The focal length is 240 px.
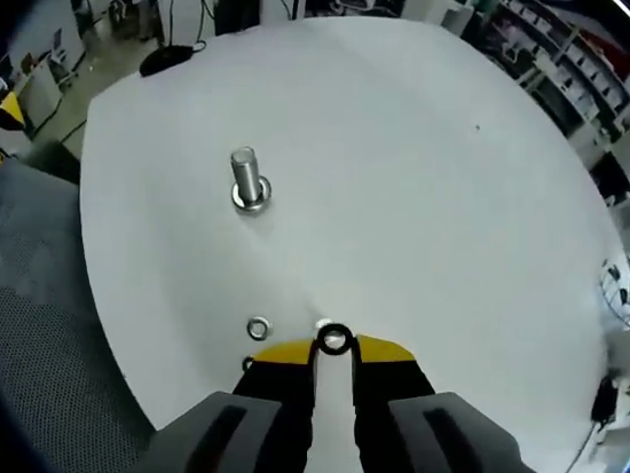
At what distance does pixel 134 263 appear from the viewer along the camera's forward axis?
18.3 cm

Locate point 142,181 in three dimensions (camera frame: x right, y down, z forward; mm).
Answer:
(-192, -59, 215)

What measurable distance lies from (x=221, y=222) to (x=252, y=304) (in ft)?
0.26

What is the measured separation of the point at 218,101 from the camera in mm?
268

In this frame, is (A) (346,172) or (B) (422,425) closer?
(B) (422,425)

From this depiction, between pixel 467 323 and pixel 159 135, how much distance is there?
1.342 feet

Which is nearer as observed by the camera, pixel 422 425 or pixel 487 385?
pixel 422 425

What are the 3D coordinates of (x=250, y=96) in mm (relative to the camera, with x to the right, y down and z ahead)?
(-88, -184, 275)

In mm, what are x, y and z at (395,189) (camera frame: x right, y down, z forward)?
(84, -49, 241)

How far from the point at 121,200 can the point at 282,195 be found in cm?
18.5

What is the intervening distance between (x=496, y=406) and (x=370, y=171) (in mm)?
308

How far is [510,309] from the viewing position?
0.20m

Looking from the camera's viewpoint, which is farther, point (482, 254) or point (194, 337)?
point (482, 254)

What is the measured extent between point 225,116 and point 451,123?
330 mm

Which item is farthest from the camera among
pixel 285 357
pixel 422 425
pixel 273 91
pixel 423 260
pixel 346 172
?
pixel 273 91

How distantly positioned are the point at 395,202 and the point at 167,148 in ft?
0.87

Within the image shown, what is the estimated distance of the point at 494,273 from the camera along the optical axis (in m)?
0.22

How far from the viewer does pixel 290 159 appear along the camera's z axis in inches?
9.47

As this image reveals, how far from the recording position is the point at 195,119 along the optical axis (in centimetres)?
25.3

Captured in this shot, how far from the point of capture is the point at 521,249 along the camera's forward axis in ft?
0.78

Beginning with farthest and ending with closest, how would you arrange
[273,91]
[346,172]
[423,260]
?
[273,91] → [346,172] → [423,260]

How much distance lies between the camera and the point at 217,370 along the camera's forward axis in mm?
162

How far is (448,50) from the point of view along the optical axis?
0.47 meters
